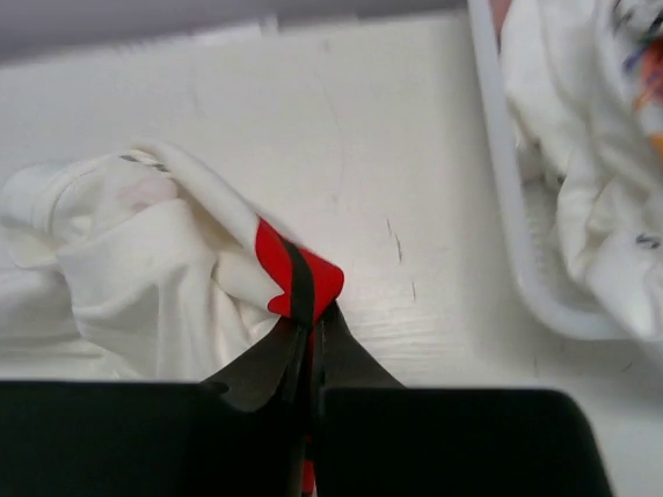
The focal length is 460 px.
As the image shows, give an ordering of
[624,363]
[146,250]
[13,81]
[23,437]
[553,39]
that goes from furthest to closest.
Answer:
[13,81] → [624,363] → [553,39] → [146,250] → [23,437]

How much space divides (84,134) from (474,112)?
35.9 cm

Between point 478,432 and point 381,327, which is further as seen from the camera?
point 381,327

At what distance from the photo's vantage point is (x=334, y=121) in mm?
406

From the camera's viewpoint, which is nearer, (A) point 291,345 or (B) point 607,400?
(A) point 291,345

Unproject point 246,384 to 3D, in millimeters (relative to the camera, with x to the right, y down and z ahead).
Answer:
(-14, 23, 77)

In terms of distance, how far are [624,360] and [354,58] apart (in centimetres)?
33.9

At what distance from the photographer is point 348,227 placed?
0.374 meters

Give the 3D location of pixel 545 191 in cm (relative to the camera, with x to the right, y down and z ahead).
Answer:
(16.8, -4.5, 35.4)

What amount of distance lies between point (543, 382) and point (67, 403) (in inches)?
13.75

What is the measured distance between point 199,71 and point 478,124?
0.264 meters

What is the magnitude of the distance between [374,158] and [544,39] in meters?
0.152

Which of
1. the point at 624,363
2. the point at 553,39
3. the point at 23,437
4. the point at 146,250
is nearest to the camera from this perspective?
the point at 23,437

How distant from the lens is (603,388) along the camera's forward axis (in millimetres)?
319

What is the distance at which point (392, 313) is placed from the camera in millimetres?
349

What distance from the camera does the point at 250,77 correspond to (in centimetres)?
43.0

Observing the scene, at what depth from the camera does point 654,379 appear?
1.042ft

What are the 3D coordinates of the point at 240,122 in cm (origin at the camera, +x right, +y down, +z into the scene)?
(-8.3, -11.5, 41.5)

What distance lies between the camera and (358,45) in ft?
1.412

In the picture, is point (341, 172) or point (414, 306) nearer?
point (414, 306)

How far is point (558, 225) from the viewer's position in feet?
0.959

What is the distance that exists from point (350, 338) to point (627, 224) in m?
0.225

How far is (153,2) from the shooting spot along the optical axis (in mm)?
434
